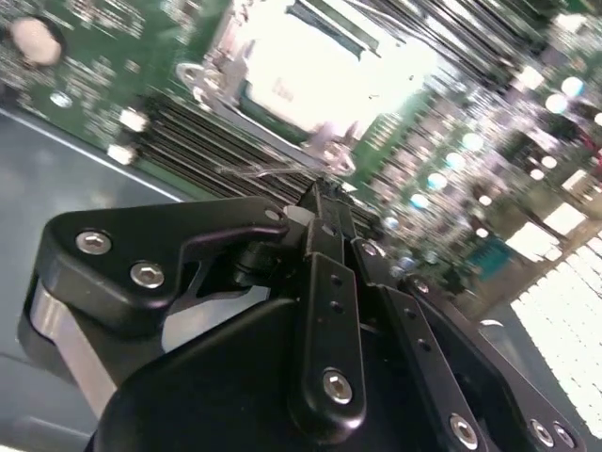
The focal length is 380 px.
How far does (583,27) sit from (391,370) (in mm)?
185

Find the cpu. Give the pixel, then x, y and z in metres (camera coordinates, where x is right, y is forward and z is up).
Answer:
(320,61), at (0.010, 0.172, 0.075)

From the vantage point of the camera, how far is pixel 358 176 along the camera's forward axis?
21.0cm

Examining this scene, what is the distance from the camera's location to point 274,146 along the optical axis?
201 mm

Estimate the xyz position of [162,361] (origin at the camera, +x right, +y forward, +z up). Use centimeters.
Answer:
(-2.3, 6.1, -2.3)

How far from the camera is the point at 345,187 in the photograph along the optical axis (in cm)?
21.4

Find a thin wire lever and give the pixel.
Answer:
(259, 169)

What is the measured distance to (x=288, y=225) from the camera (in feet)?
0.38

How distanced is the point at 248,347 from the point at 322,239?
0.05 metres

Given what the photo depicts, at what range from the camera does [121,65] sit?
0.18 metres

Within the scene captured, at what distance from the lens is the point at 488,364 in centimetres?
9.3

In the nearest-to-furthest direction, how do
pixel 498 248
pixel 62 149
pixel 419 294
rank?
pixel 419 294
pixel 62 149
pixel 498 248

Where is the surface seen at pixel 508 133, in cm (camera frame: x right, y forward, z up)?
(11.0, 19.4, 4.8)

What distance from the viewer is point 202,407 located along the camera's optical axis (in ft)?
0.18

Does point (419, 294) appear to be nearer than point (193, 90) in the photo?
Yes

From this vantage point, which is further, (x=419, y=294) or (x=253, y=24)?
(x=253, y=24)

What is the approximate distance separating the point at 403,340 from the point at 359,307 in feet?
0.08

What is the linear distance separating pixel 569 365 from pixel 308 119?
0.17 m

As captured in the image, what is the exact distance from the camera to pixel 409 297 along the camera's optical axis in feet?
0.34
